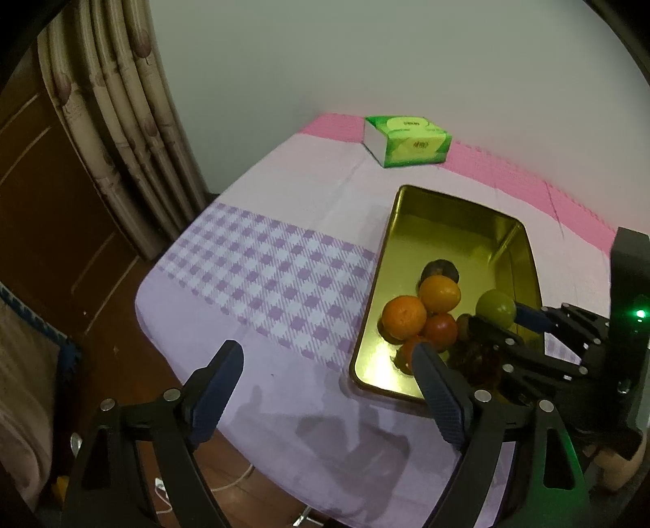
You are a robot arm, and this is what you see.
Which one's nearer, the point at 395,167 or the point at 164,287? the point at 164,287
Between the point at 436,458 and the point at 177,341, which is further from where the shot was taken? the point at 177,341
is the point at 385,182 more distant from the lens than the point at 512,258 yes
